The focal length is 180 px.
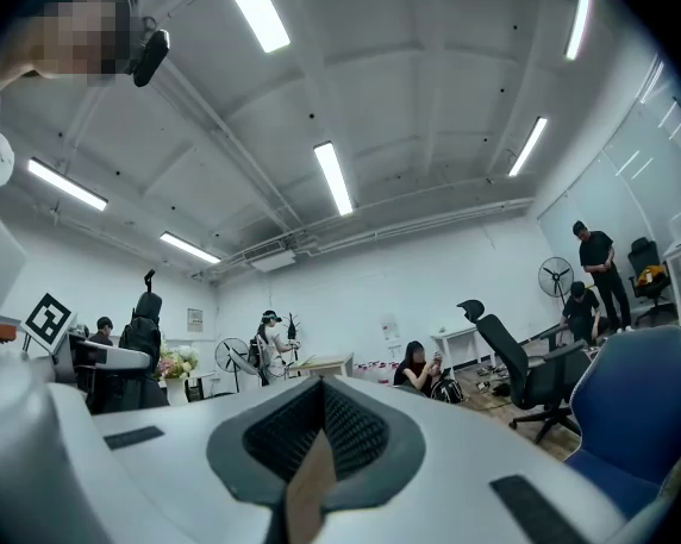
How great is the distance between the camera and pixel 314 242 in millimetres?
3210

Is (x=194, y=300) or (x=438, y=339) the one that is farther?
(x=194, y=300)

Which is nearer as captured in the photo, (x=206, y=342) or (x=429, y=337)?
(x=429, y=337)

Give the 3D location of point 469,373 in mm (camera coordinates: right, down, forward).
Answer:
(1941, 1453, 2148)

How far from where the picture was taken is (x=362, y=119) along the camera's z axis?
199.9 centimetres

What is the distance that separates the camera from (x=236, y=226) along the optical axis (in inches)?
116.35

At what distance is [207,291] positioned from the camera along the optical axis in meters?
3.740

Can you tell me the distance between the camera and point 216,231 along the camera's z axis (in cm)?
287.6

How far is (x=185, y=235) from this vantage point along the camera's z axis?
2.659m

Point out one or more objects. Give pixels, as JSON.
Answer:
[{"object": "umbrella", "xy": [149, 282]}]

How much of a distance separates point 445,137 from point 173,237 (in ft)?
14.374

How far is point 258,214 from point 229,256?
1.033 m

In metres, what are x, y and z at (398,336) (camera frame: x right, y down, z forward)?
(0.976, 1.062, 2.853)

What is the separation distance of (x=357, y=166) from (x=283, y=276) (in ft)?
8.369

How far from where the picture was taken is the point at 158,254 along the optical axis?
2.374m

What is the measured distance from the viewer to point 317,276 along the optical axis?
3.534 m

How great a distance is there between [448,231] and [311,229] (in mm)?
2633

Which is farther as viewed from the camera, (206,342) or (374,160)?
(206,342)
